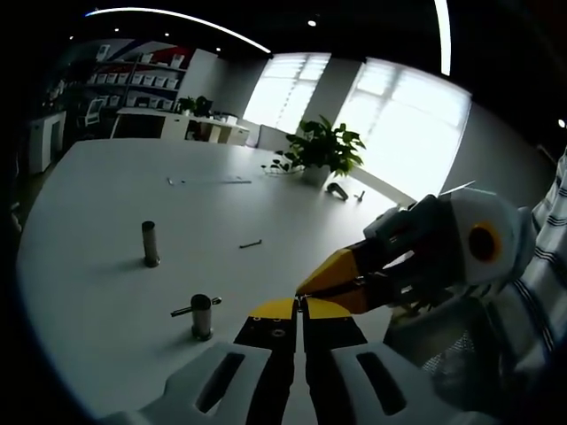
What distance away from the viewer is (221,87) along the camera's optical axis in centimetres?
413.0

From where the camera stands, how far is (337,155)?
89.9 centimetres

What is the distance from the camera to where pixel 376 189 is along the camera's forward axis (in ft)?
7.880

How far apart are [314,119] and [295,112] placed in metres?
0.570

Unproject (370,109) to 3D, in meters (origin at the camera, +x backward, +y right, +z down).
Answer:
(-2.264, 1.065, -1.568)

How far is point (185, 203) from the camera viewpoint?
1.216 ft

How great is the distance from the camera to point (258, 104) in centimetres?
354.9

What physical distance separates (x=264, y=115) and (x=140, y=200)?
3.815 m

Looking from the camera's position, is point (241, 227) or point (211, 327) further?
point (241, 227)

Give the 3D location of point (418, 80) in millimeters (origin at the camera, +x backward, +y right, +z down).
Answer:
(-1722, 1734, -1963)

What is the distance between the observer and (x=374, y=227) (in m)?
0.127

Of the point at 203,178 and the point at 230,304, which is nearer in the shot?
the point at 230,304

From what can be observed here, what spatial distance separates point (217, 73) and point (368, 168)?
190.83 inches

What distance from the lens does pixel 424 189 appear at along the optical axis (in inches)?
79.51

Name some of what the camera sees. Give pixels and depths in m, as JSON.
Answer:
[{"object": "loose cotter pin", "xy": [250, 243], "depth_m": 0.349}, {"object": "potted plant", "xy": [323, 146], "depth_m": 0.886}]

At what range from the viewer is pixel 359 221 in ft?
2.395

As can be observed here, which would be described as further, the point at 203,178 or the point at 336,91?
the point at 336,91

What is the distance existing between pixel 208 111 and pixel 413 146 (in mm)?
3538
